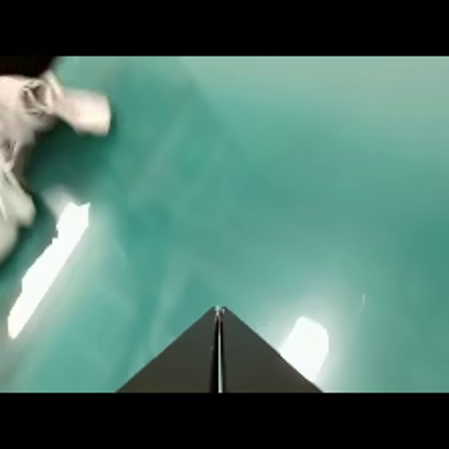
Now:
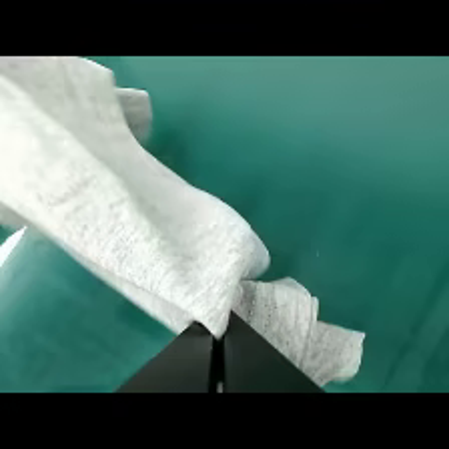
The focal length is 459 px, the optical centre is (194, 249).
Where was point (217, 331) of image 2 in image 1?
moved
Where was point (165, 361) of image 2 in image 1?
on the gripper
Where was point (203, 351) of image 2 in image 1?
on the gripper
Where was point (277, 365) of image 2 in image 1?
on the gripper
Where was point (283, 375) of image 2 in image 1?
on the gripper
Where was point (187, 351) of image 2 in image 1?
on the gripper
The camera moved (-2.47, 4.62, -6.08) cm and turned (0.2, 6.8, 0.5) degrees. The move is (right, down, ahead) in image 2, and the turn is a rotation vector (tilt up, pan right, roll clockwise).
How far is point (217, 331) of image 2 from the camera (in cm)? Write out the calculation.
Match in image 1: it moved, so can't triangulate
Depth by eye ≈ 14.4 cm
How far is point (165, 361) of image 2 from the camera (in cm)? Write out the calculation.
Match in image 1: it moves with the camera, so can't triangulate
Depth by eye ≈ 12.0 cm
